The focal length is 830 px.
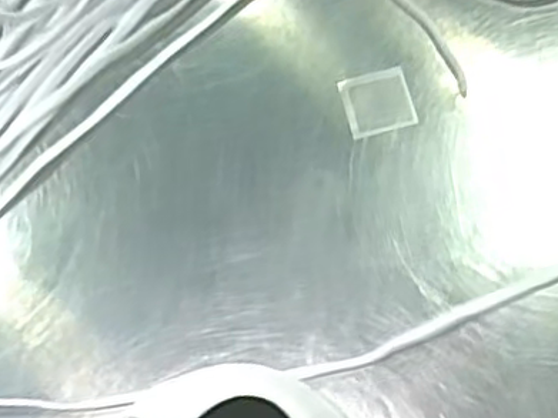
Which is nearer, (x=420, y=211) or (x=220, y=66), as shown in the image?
(x=420, y=211)

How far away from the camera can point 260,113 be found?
434 millimetres

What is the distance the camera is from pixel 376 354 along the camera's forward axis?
37.3 cm

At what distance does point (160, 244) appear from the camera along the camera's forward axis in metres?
0.417

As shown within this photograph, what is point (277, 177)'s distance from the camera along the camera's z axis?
417mm

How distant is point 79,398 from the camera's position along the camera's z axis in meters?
0.394

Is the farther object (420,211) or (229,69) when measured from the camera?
(229,69)

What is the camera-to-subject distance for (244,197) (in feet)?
1.368

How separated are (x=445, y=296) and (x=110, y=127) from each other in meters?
0.193

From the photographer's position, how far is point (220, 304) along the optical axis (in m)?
0.401

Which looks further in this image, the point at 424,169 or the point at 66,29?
the point at 66,29

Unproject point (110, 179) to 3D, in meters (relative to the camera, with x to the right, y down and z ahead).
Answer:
(-0.081, -0.016, 0.436)

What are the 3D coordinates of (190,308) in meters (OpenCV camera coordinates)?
(-0.039, 0.046, 0.403)

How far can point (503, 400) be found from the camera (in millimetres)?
358

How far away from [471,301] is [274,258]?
95mm

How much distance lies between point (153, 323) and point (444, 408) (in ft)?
0.457

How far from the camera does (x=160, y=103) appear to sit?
448 millimetres

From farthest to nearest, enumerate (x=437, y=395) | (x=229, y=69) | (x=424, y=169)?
(x=229, y=69)
(x=424, y=169)
(x=437, y=395)

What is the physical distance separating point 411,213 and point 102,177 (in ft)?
0.513

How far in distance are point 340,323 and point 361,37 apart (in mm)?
155

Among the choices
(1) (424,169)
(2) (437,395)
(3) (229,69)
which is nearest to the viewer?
(2) (437,395)

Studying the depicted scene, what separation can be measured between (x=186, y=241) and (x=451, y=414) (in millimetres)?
150

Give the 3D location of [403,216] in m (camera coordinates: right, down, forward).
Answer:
(0.060, 0.003, 0.398)
